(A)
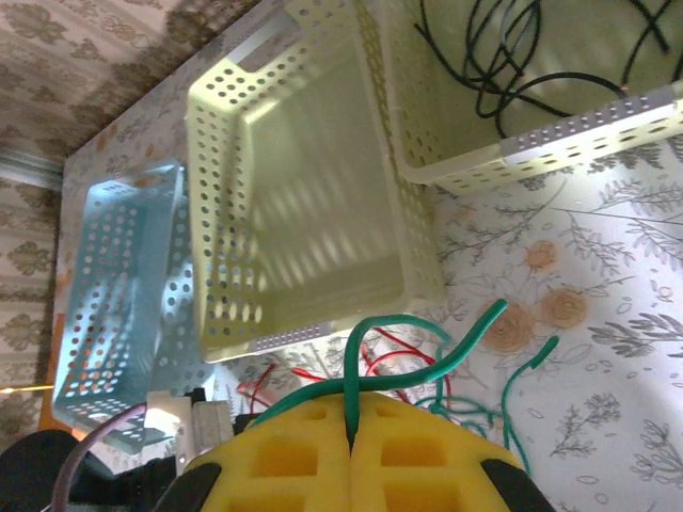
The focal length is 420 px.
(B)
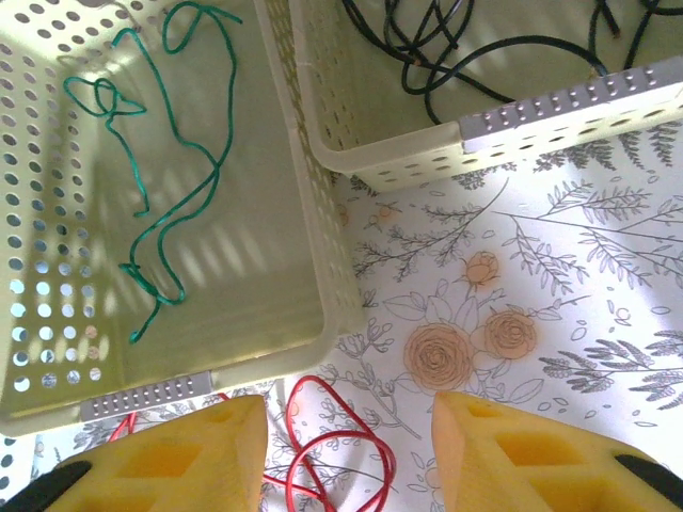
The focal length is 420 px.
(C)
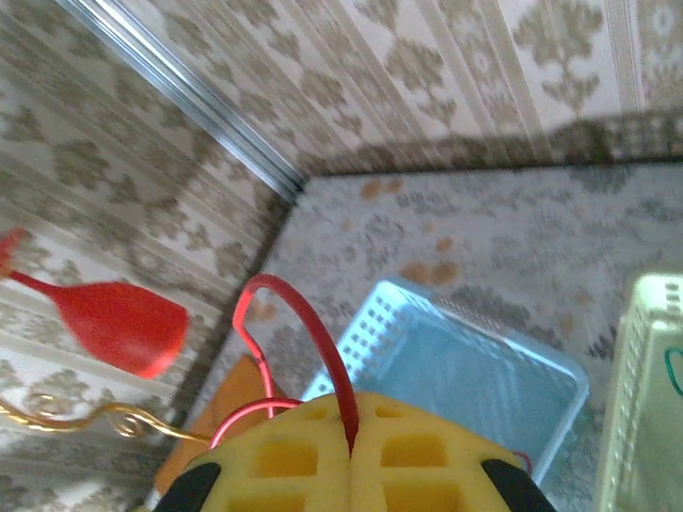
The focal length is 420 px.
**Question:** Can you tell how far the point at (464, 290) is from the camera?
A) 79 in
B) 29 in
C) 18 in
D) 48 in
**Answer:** C

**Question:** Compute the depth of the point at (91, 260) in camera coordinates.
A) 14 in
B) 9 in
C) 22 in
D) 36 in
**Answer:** C

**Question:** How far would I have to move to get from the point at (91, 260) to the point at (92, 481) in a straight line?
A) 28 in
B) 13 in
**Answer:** B

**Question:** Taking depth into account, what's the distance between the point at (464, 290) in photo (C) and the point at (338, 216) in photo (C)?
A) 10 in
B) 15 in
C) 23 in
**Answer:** A

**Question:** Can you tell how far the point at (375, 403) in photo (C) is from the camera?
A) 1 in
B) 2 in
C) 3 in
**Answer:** C

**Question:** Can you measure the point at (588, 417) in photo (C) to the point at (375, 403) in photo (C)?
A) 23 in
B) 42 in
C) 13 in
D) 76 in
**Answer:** C

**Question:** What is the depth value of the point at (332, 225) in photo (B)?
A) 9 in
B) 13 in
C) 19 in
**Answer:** A

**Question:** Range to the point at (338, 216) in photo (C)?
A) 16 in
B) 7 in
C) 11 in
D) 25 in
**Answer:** D

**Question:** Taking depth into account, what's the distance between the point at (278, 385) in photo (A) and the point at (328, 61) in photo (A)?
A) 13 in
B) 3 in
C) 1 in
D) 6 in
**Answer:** A

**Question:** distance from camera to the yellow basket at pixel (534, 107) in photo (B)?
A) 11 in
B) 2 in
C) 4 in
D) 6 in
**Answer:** D

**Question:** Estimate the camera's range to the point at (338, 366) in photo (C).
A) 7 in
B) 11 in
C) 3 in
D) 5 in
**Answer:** C

